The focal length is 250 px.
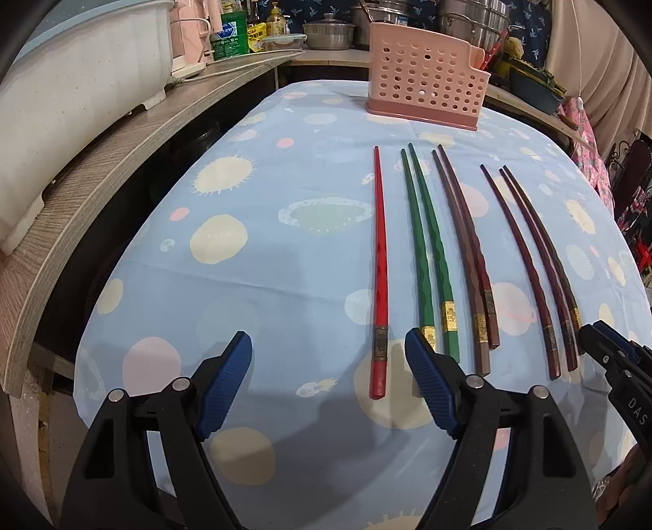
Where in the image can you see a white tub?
(73, 94)

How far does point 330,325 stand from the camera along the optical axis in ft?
0.455

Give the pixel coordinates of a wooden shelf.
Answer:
[102,171]

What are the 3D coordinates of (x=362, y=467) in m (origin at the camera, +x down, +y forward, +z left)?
(0.099, 0.092, -0.017)

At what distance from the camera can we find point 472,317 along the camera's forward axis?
13.7 cm

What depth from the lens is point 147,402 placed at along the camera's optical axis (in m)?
0.060

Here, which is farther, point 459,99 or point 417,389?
point 459,99

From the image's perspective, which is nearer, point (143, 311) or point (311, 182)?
point (143, 311)

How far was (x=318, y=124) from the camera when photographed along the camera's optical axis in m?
0.288

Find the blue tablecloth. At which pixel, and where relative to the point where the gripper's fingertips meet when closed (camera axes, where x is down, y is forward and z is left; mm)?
(261, 261), offset (-37, 35, 44)

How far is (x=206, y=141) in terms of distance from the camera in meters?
0.438

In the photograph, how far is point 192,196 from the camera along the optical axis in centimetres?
20.9

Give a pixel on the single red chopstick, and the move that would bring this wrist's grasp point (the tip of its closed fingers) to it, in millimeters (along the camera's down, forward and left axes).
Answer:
[381,265], offset (-34, 28, -35)

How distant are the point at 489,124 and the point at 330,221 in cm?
40.7

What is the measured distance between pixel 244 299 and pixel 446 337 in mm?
124

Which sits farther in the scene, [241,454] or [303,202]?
[303,202]

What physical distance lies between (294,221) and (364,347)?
104 mm

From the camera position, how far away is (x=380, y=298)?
14.5 centimetres

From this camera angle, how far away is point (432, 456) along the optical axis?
9.2 cm

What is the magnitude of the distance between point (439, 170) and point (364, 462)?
0.253 m

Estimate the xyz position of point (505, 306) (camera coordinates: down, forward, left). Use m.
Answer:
(0.029, 0.141, -0.124)
